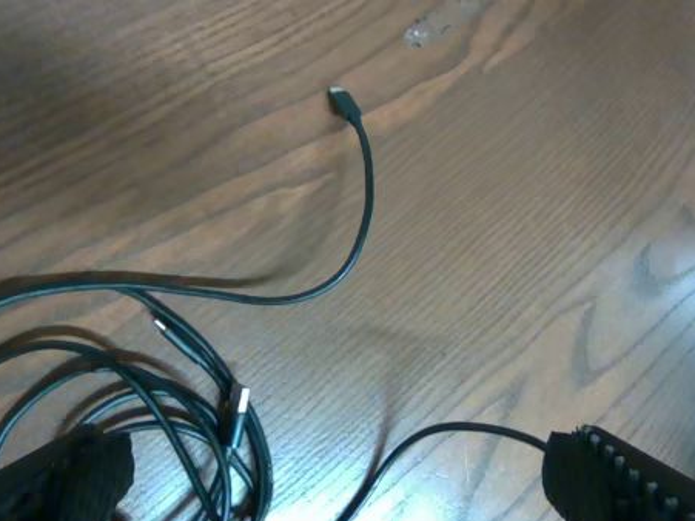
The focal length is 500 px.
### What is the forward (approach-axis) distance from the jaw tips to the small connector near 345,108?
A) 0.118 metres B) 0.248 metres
B)

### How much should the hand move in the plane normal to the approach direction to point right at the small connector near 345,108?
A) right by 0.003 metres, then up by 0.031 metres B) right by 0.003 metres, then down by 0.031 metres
A)

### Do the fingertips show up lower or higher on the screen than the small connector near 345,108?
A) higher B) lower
B)

